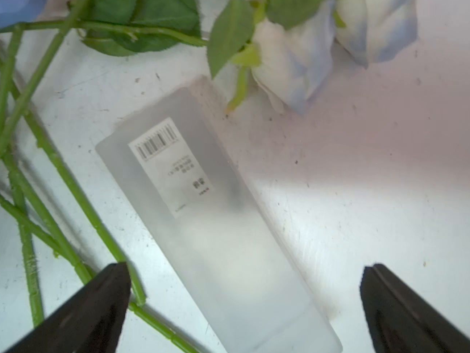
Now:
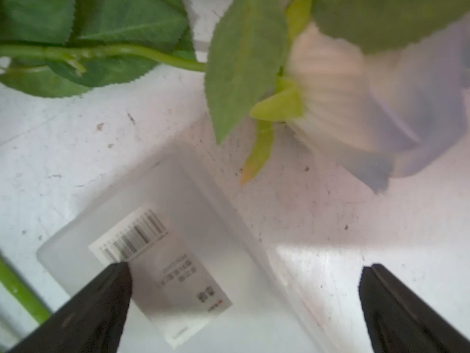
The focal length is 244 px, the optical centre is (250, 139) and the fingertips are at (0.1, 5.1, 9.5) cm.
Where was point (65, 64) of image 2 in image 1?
[123, 35]
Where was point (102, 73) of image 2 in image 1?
[143, 44]
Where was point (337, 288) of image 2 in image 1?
[289, 206]
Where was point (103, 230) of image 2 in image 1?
[138, 134]
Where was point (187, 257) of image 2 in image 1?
[188, 157]
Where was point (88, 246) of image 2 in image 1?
[128, 143]
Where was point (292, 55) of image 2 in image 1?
[254, 33]
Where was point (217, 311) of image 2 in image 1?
[205, 195]
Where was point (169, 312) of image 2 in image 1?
[174, 192]
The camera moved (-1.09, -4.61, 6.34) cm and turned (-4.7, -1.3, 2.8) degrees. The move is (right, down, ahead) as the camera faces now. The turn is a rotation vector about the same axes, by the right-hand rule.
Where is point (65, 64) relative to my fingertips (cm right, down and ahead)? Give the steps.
Same point in image 1: (123, 35)
Lens distortion: small
Corrected for the turn = (123, 35) rotated by (4.7, 1.3, -2.8) degrees = (120, 18)
Disparity in x = 120 − 65 = 55 px
Pixels from centre = 120 − 250 = -130 px
Depth = (focal length × move right − pixels from centre × move ahead) ÷ disparity = (244 × (-1.09) − (-130) × 6.34) ÷ 55 = (-265.96 − (-824.2)) ÷ 55 = 558.24 ÷ 55 = 10.1 cm
Right of the camera ≈ -7.7 cm
Down from the camera ≈ -2.9 cm
From the fingertips = (right, down, depth) − fingertips = (-7.7, -2.9, 10.1) − (0.1, 5.1, 9.5) = (-7.8, -8.0, 0.6) cm
Between the fingers? no
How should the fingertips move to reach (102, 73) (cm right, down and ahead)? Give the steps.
Same point in image 1: (143, 44)
Lens distortion: small, but non-square pixels can throw off triangulation
Depth ≈ 10.0 cm
Right of the camera ≈ -6.1 cm
Down from the camera ≈ -2.5 cm
From the fingertips = (right, down, depth) − fingertips = (-6.1, -2.5, 10.0) − (0.1, 5.1, 9.5) = (-6.2, -7.6, 0.5) cm
Between the fingers? no
